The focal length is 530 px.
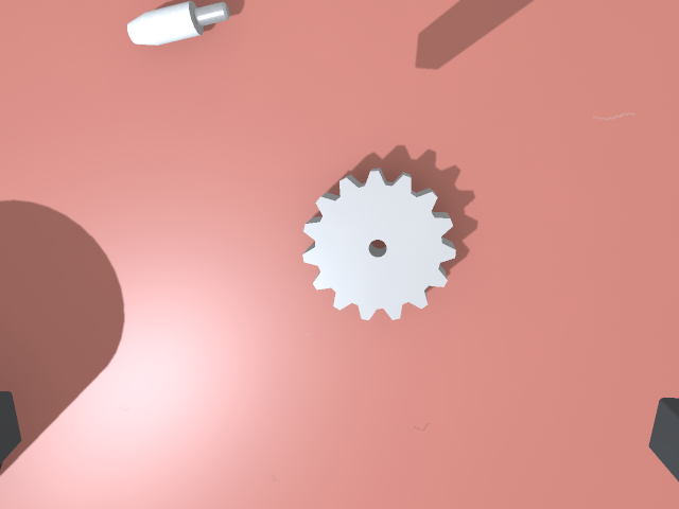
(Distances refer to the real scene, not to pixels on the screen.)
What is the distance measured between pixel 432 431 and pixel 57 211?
0.165 metres

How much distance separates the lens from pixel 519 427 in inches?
7.77

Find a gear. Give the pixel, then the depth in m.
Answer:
(373, 265), 0.176 m

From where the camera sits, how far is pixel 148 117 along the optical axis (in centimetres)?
18.7

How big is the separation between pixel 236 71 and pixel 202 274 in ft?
0.243

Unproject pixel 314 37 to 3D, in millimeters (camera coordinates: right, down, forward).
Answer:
(-8, -72, 175)

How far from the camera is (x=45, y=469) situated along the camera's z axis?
22.7 cm

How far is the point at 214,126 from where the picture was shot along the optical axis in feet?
0.608

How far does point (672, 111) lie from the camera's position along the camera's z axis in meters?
0.167

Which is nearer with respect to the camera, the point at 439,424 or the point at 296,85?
the point at 296,85

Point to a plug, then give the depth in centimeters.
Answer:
[175,22], 16.9 centimeters

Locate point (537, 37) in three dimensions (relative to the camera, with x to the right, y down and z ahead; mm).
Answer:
(63, -69, 167)

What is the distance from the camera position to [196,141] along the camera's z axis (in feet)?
0.614

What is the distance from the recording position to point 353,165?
183mm

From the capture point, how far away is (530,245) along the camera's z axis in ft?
0.596

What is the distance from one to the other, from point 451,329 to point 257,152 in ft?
0.310

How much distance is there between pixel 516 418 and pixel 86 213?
0.586ft

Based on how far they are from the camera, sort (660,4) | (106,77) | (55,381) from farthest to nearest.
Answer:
(55,381)
(106,77)
(660,4)

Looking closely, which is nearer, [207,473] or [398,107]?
[398,107]
